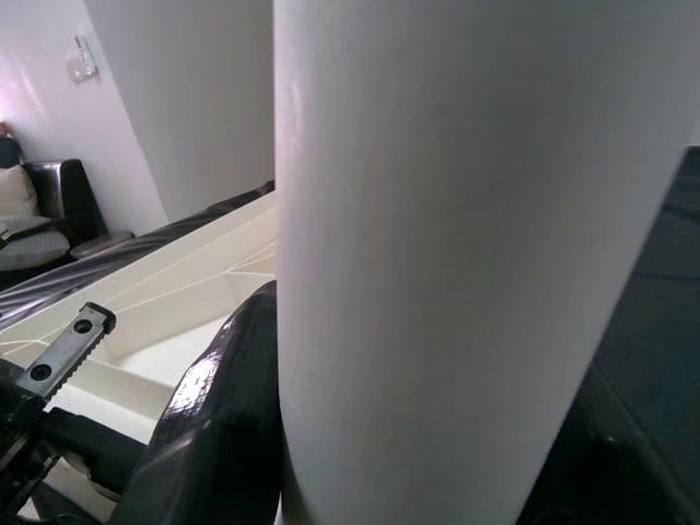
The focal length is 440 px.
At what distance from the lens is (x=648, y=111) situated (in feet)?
0.146

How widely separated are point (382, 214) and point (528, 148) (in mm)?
16

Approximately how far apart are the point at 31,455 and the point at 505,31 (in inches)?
7.82

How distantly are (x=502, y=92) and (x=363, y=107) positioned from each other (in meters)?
0.014

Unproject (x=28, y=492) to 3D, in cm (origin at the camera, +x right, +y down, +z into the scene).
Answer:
(-11.7, 8.6, 16.2)

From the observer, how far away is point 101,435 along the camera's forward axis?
172mm

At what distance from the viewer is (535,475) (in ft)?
0.198

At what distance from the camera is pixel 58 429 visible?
0.165 m

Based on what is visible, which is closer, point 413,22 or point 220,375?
point 413,22

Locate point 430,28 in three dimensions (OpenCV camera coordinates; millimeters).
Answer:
(8, -21, 41)

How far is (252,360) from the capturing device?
6.4cm

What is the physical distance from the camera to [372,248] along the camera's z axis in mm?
51

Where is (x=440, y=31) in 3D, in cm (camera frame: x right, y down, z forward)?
(0.8, -2.1, 4.1)

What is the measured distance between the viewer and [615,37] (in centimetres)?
4.1

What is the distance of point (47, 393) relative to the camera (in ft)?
0.513

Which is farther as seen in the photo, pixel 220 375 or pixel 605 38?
pixel 220 375

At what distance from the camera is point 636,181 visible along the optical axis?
4.8cm

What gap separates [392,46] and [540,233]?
0.025 m

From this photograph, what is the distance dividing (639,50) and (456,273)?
2.7 centimetres
